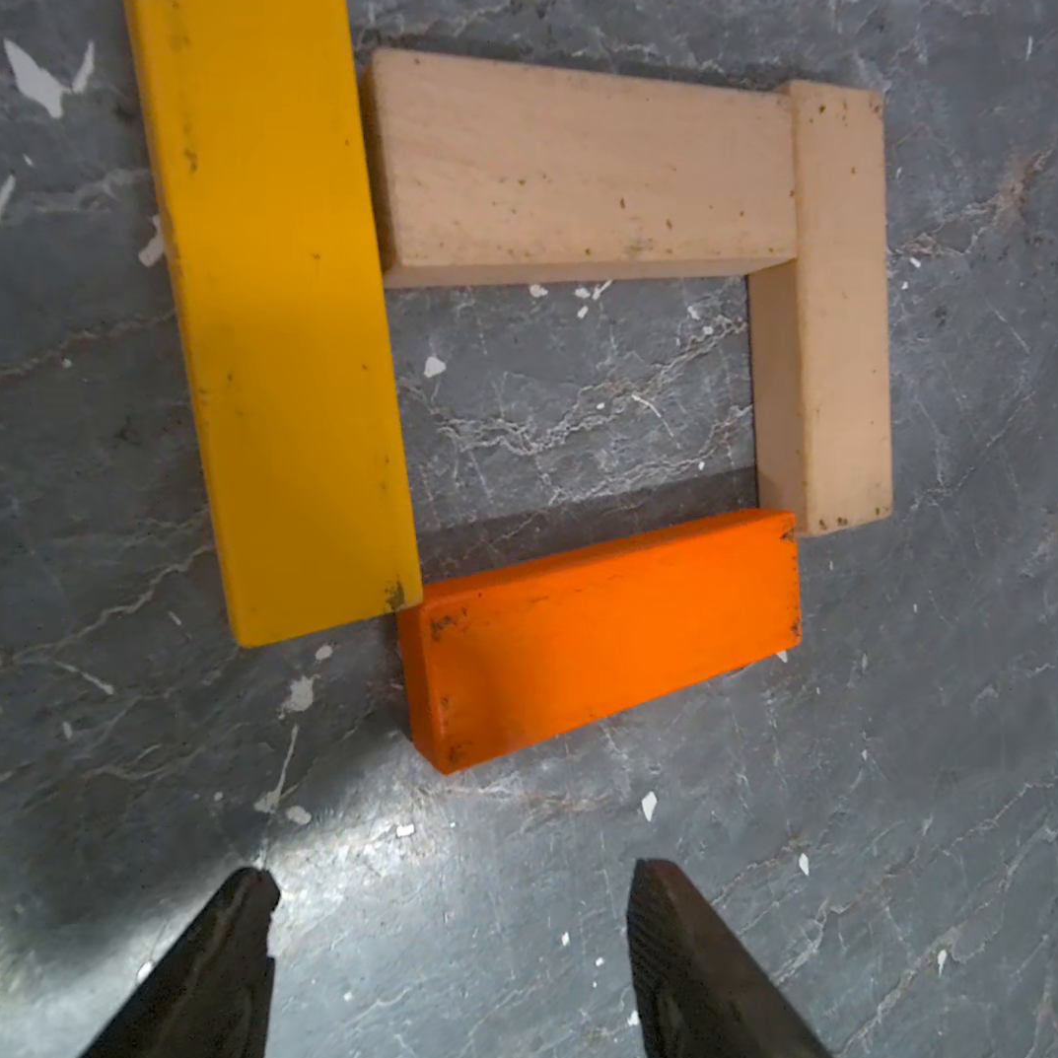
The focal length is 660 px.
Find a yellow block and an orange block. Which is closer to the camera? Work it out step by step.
Yellow block: pixel (272, 316), depth: about 9.4 cm
Orange block: pixel (599, 638), depth: about 12.4 cm
Compare the depths: 9.4 < 12.4
Closer: yellow block
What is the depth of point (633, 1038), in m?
0.153
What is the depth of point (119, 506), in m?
0.101
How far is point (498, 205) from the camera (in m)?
0.108
